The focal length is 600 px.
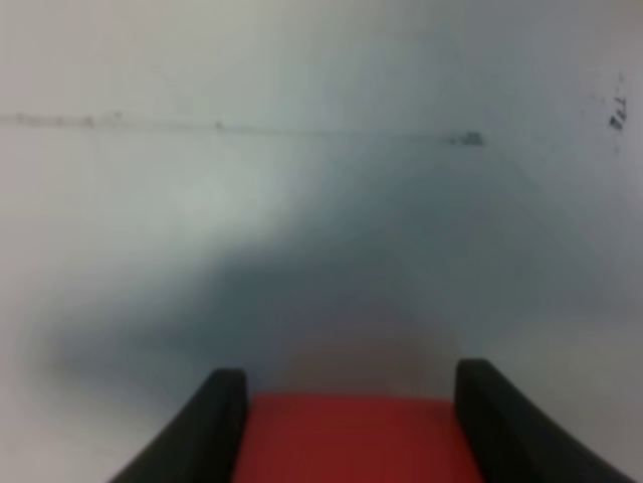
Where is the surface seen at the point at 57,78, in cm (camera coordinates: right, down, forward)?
(-5.3, -3.3, 12.3)

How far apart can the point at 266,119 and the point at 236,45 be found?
15 mm

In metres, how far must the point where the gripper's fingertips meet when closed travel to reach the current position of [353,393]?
0.016

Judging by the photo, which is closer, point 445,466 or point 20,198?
point 445,466

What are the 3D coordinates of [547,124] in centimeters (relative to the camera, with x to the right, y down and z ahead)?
(4.6, -2.4, 12.3)

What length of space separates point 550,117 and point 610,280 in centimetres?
3.7

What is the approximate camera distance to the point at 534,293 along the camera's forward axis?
13.0 cm

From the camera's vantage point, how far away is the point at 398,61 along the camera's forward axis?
12.1 centimetres

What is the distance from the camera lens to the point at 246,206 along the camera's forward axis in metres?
0.128

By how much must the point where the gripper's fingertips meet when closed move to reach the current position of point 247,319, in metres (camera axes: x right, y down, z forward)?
(-0.020, -0.014, 0.013)

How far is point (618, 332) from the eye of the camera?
5.17 inches

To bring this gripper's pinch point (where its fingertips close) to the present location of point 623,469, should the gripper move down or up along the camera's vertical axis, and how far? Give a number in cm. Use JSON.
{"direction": "down", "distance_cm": 2.0}

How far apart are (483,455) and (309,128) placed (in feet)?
0.228

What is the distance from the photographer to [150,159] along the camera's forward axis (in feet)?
0.414

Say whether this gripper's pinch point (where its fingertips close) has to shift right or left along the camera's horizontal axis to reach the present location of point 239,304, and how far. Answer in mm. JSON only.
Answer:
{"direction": "left", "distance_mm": 22}

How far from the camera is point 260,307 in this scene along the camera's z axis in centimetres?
13.2

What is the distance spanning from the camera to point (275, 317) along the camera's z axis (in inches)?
5.21

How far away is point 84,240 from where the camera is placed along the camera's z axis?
5.11 inches

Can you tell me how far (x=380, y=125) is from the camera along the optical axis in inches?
4.88

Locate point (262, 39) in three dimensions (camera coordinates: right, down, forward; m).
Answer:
(-0.011, -0.041, 0.121)

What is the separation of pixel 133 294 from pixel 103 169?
0.027m

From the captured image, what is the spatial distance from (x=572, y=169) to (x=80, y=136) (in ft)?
0.331

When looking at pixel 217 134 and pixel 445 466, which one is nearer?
pixel 445 466

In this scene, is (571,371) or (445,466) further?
(571,371)

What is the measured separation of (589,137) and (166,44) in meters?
0.087
